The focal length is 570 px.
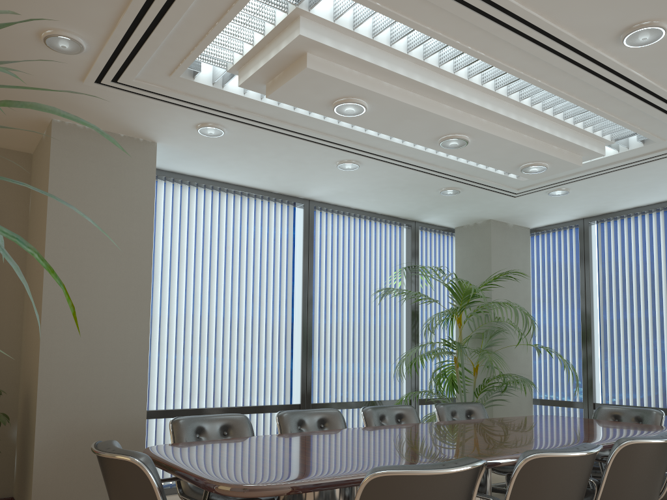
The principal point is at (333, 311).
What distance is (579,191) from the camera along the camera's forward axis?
597cm

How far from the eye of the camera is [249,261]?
6.04 meters

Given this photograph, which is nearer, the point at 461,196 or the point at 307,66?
the point at 307,66

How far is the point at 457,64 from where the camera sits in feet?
11.6

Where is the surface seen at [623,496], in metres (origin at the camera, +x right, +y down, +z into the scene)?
(1.62, 1.03, 3.20)

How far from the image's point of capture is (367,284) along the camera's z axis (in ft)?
22.8

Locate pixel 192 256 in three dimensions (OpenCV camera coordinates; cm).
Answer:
(-140, -54, 569)

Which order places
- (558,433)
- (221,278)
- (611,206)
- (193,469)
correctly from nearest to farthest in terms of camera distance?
(193,469), (558,433), (221,278), (611,206)

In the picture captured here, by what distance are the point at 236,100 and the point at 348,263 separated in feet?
10.3

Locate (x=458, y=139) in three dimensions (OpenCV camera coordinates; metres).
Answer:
(0.88, -1.21, 4.07)

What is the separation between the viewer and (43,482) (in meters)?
4.12

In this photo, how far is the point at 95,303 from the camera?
440 cm

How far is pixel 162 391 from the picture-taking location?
5432 millimetres

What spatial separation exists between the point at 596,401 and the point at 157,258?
5297 mm

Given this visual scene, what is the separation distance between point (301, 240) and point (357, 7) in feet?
11.3

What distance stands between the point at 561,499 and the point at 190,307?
12.9 feet

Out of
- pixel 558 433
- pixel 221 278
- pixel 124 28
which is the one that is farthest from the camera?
pixel 221 278

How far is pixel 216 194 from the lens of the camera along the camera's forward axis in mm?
5876

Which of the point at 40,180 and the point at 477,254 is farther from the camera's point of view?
the point at 477,254

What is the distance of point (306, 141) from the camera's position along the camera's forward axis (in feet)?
15.3

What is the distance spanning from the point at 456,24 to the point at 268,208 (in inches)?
139

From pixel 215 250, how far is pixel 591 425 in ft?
12.6

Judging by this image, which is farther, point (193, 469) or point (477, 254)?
point (477, 254)
